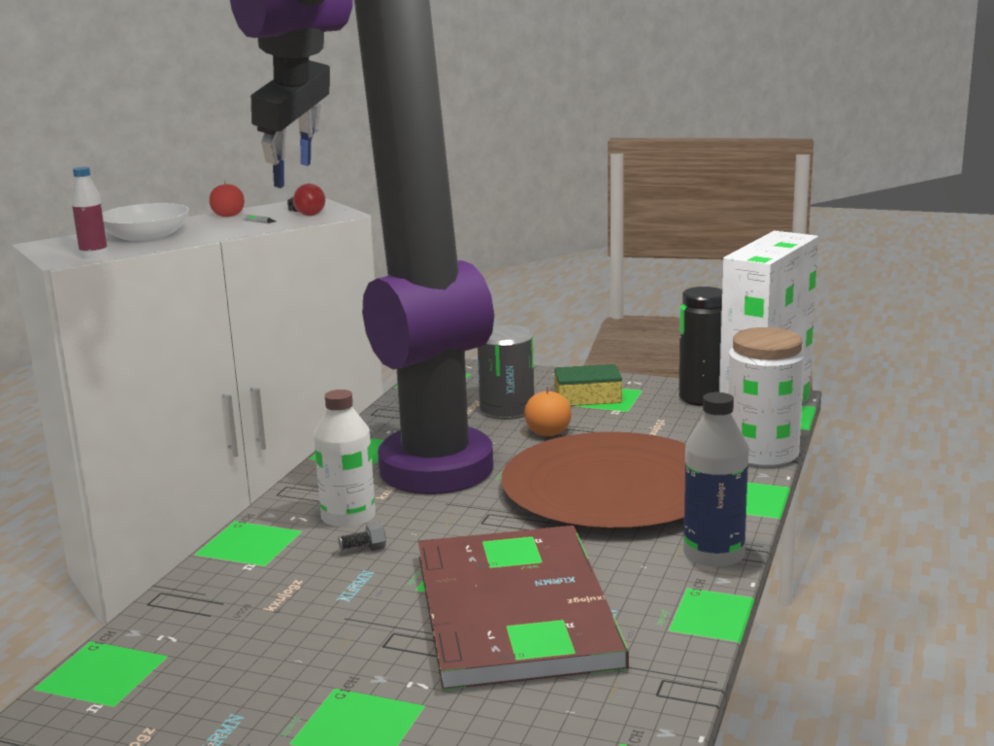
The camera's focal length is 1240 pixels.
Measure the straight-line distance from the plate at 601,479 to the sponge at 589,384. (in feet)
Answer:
Straight line: 0.8 feet.
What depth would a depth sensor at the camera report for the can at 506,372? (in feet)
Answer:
Looks like 5.3 feet.
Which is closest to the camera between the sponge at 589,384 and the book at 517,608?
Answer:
Looks like the book.
